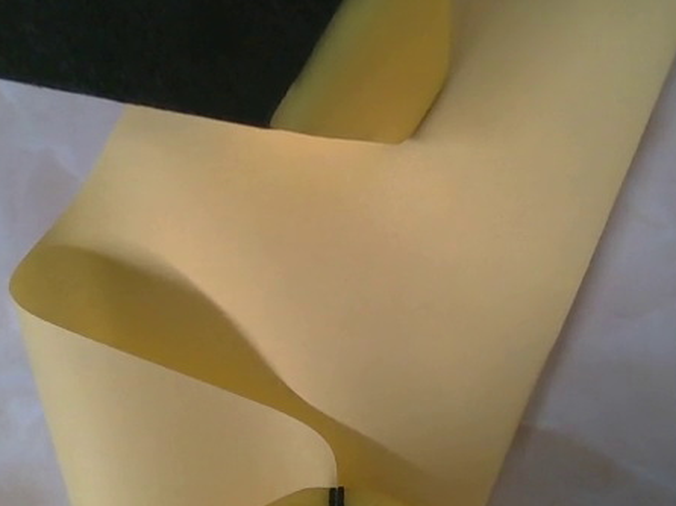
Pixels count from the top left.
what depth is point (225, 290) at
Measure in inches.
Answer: Around 4.4 inches
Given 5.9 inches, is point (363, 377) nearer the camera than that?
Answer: Yes
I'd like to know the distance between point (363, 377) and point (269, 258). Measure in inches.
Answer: Around 1.1 inches
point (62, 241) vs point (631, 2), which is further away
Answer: Point (62, 241)
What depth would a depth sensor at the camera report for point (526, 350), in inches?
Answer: Around 3.6 inches
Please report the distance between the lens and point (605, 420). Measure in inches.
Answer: Around 3.4 inches
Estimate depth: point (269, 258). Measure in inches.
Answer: Around 4.4 inches
